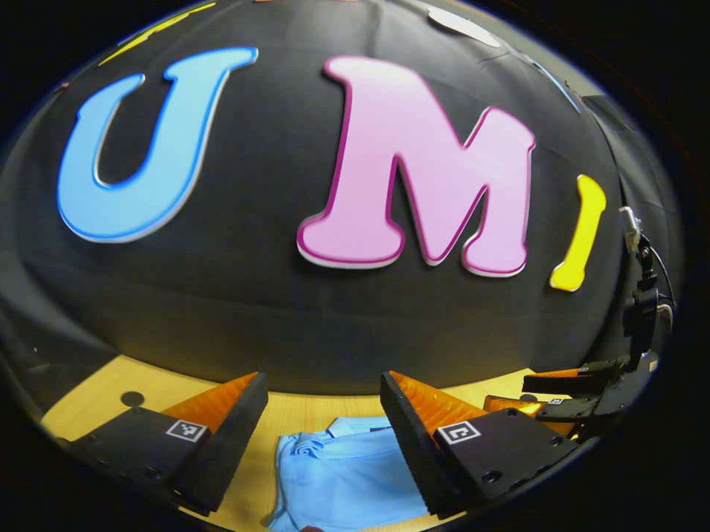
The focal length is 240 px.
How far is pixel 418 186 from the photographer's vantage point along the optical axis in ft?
0.79

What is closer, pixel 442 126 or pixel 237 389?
pixel 237 389

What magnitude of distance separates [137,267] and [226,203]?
163 mm

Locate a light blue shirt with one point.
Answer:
[345,480]

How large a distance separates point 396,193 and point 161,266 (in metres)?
0.29

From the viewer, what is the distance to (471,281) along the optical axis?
294 mm

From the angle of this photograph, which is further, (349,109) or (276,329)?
(276,329)

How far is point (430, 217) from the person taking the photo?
25.2cm

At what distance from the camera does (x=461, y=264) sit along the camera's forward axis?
0.917 feet

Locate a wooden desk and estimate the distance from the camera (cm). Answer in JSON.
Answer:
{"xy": [298, 410], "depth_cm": 34.1}

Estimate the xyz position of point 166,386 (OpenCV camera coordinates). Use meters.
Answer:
(-0.358, 0.271, 0.289)

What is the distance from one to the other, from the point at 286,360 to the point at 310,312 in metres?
0.11

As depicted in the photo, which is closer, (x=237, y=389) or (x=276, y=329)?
(x=237, y=389)

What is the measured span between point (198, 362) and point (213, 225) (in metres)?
0.27

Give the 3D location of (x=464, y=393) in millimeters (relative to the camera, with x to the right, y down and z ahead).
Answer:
(257, 319, 420)

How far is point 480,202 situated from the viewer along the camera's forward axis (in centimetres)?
25.6

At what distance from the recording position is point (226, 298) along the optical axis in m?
0.25

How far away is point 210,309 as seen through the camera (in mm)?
250

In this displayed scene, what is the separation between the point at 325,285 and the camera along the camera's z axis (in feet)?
0.86
